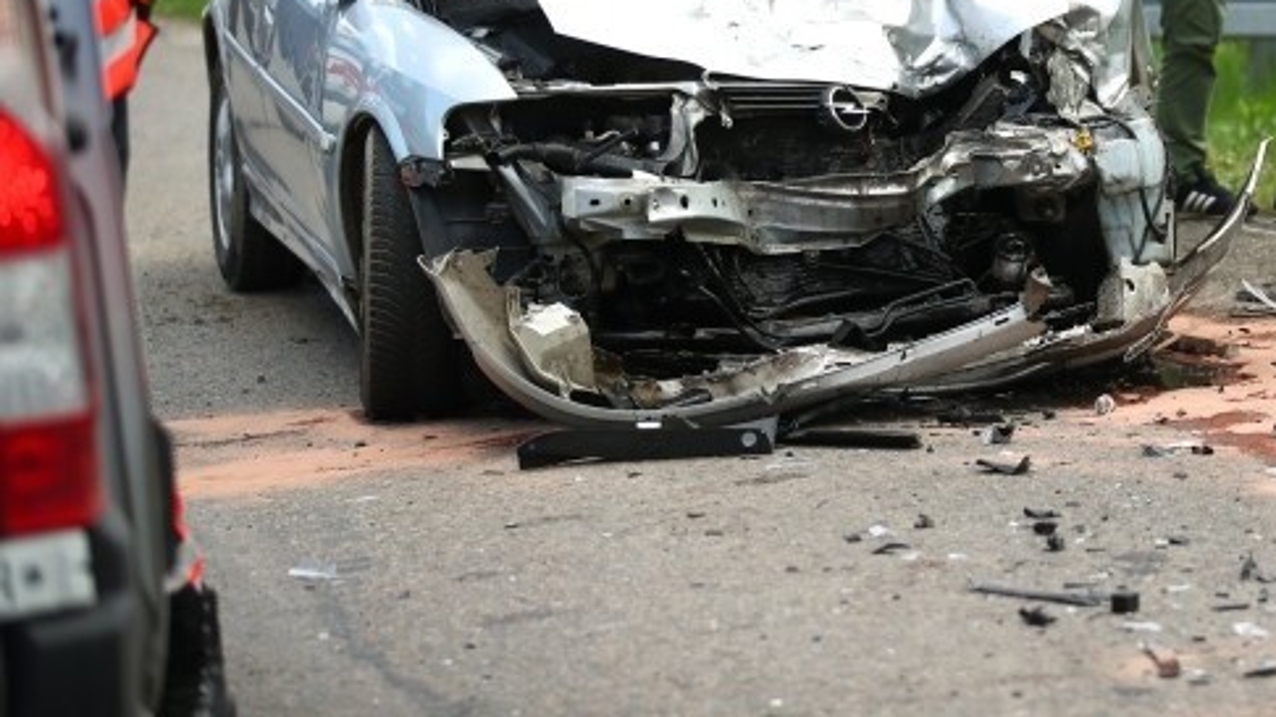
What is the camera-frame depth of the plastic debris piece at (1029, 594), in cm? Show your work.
Edges: (969, 590), (1106, 600)
Physical size across the view ≈ 23.5 cm
Size in the image = √((1106 − 969)² + (600 − 590)²) = 137 px
Focal length ≈ 6320 px
Depth = focal length × physical size ÷ size in the image = 6320 × 23.5 ÷ 137 = 1084.1 cm
